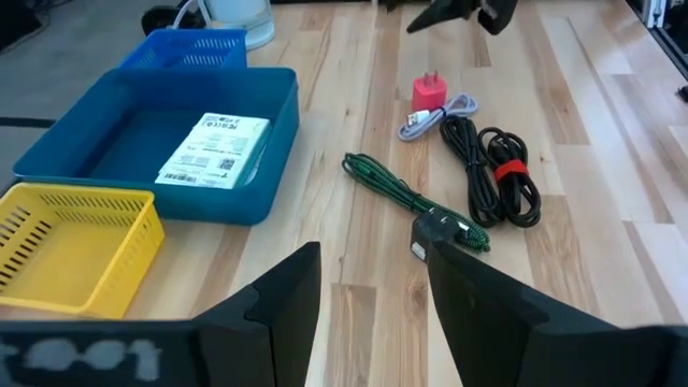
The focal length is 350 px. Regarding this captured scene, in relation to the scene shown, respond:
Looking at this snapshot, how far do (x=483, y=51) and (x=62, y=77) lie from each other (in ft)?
8.626

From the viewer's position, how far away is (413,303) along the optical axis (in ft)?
0.957

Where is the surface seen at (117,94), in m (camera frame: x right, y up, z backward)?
(-0.296, 0.133, -0.447)

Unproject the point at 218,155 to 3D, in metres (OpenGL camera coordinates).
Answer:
(-0.135, 0.044, -0.368)

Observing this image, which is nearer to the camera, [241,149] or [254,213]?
[254,213]

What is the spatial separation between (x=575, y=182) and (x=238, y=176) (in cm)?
34.4

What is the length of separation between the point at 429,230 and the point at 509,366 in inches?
8.97

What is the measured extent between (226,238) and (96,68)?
2.528 m

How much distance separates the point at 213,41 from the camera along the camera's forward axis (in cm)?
50.8

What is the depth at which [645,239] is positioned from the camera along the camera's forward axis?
1.013 feet

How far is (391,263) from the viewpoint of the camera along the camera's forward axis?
31.6 centimetres

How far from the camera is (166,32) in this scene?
508 mm

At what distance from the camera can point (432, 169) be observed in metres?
0.381

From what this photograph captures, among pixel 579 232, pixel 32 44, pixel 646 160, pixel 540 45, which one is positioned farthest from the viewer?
pixel 32 44

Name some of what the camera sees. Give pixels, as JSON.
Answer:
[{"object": "green cable", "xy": [403, 194]}, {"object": "black cable", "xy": [509, 197]}]

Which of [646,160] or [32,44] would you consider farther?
[32,44]

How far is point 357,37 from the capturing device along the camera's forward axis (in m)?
0.568

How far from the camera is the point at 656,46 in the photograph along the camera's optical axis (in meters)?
0.484
